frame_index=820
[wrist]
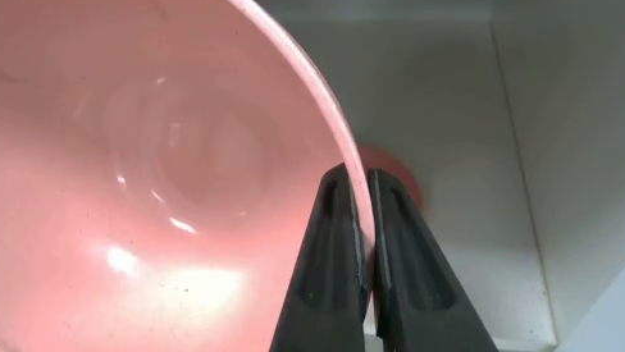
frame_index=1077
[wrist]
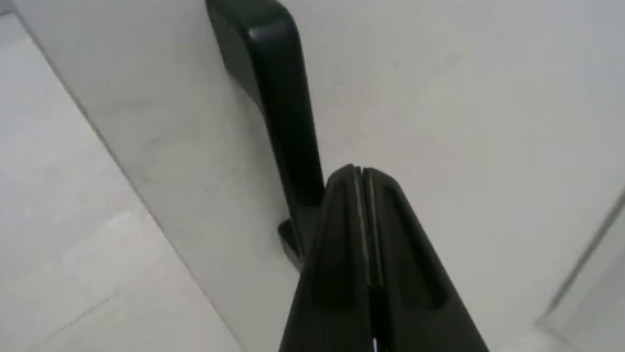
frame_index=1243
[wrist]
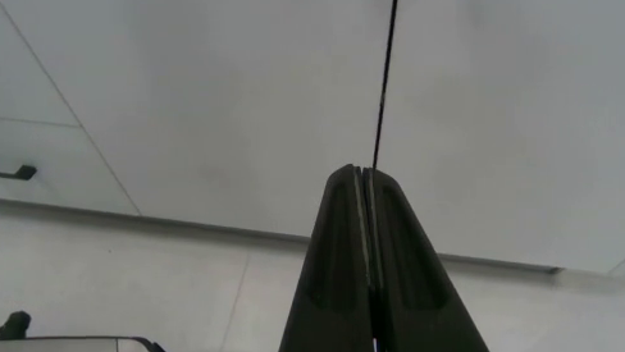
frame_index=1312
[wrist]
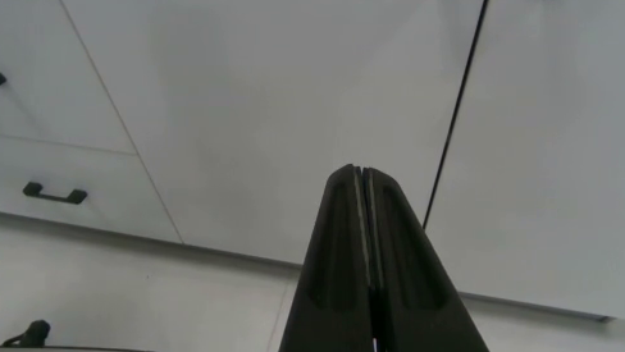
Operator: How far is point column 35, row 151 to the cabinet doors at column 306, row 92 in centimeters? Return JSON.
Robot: {"answer_cm": 43.1}
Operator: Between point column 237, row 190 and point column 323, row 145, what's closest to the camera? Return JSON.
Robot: {"answer": "point column 323, row 145"}
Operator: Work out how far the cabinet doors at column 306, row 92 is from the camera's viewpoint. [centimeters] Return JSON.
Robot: {"answer_cm": 44.4}
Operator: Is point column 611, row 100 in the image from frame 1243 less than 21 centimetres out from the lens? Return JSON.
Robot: {"answer": false}
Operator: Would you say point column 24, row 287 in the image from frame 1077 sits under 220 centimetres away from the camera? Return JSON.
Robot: {"answer": true}
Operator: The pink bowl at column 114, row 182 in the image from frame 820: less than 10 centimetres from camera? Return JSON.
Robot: {"answer": false}
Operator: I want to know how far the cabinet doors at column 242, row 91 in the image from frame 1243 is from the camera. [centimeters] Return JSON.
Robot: {"answer_cm": 48.1}
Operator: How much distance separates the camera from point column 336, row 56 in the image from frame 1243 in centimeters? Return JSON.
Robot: {"answer_cm": 42.8}
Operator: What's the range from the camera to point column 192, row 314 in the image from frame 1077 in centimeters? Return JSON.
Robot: {"answer_cm": 80.5}
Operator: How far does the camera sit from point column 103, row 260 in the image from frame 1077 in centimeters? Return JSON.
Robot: {"answer_cm": 92.4}
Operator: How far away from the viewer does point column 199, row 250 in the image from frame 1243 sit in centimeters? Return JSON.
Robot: {"answer_cm": 80.9}
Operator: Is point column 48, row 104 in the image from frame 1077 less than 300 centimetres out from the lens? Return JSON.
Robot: {"answer": true}
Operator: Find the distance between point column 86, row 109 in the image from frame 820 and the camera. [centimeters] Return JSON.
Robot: {"answer_cm": 15.7}
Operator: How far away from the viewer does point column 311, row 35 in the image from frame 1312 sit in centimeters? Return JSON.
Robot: {"answer_cm": 39.4}
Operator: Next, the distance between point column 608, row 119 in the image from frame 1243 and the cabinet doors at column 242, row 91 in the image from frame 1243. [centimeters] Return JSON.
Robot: {"answer_cm": 40.0}
